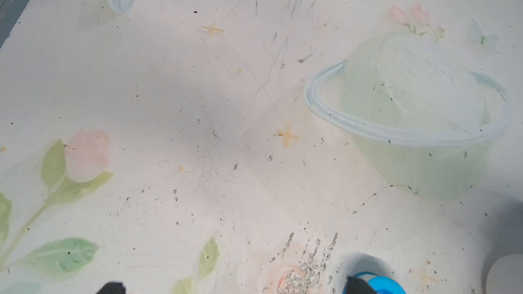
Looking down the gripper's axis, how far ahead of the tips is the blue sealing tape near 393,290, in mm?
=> 99
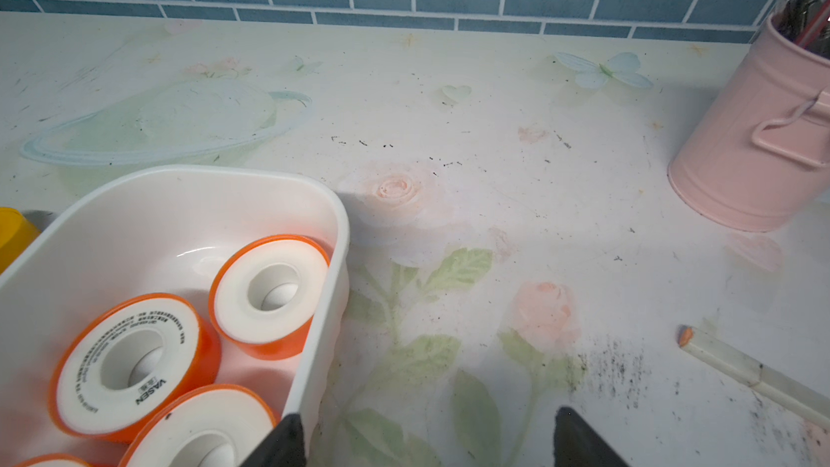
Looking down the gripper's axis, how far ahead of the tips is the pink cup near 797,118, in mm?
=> 150
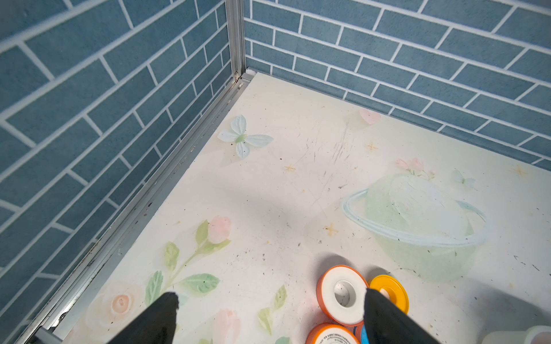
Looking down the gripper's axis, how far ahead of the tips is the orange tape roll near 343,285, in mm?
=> 138
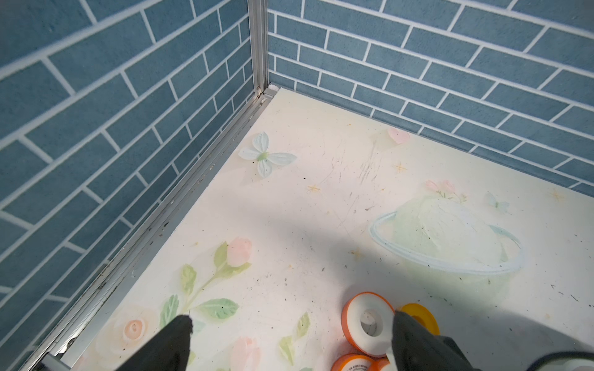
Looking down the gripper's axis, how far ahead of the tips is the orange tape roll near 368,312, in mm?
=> 139
